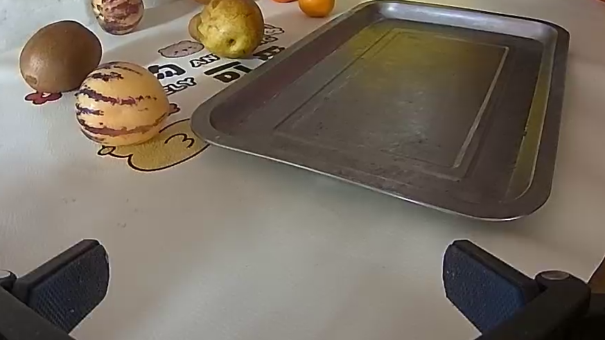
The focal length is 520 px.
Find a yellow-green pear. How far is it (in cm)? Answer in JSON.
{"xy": [230, 24], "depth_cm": 38.9}
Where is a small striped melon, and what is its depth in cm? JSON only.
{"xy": [118, 8], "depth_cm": 46.6}
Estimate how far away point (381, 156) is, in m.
0.29
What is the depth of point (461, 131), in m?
0.31
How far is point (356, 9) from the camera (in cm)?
49.0
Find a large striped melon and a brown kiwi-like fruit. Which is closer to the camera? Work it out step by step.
Large striped melon: at (121, 104), depth ≈ 28.0 cm
Brown kiwi-like fruit: at (60, 57), depth ≈ 35.9 cm
Depths: 28.0 < 35.9
Closer: large striped melon
